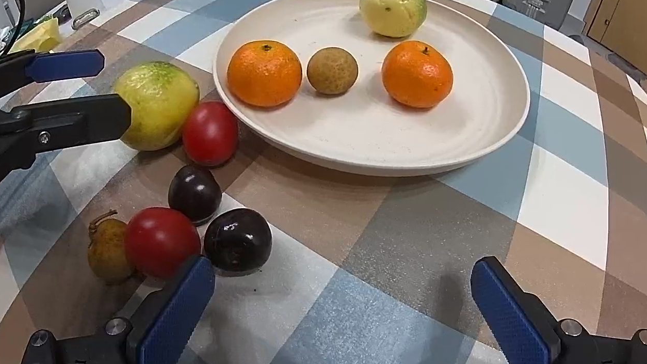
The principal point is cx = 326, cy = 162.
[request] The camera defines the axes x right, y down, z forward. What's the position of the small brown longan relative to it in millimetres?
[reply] (-5, -61, 183)
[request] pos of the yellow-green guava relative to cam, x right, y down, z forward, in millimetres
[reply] (40, -126, 218)
